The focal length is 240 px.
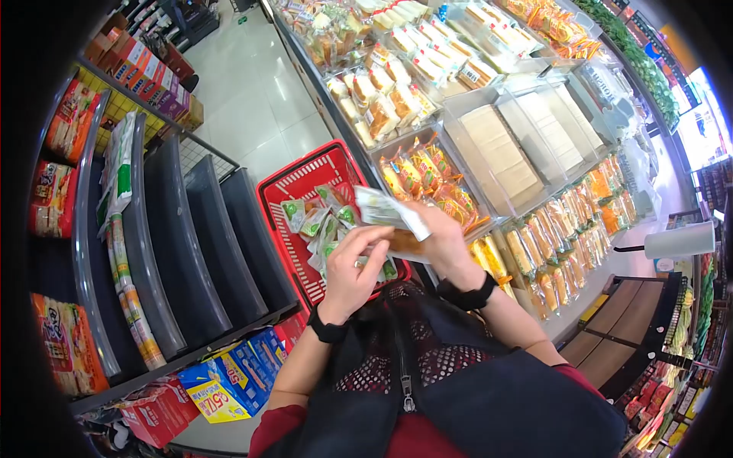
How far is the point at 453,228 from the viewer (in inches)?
12.40

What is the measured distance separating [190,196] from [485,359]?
1.54m

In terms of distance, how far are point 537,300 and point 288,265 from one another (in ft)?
2.29

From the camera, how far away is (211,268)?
101.8 centimetres

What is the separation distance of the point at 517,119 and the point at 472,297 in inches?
19.96

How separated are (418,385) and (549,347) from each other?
0.827 feet

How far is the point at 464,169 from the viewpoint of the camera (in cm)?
56.9

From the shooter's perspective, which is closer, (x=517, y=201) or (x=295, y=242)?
(x=517, y=201)

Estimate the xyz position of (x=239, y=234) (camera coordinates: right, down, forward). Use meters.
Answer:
(-0.977, -0.030, 1.357)

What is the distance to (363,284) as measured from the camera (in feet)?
0.92

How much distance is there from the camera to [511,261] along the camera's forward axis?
565 mm

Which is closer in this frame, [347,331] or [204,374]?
[347,331]

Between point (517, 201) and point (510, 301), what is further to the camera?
point (517, 201)

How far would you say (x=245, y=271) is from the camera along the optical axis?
36.43 inches

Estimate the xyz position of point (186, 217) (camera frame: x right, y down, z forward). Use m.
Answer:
(-0.765, -0.080, 0.655)

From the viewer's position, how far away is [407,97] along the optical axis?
18.86 inches

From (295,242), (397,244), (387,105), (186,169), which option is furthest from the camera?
(186,169)

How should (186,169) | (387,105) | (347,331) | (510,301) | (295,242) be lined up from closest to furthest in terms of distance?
(347,331), (510,301), (387,105), (295,242), (186,169)

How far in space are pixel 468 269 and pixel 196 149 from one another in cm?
141.6

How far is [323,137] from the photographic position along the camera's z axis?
147.6cm

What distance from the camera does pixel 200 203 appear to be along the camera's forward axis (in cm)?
99.1

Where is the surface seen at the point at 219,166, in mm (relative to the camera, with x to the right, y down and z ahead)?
(-1057, -459, 1165)

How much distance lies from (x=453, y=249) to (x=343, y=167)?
630mm
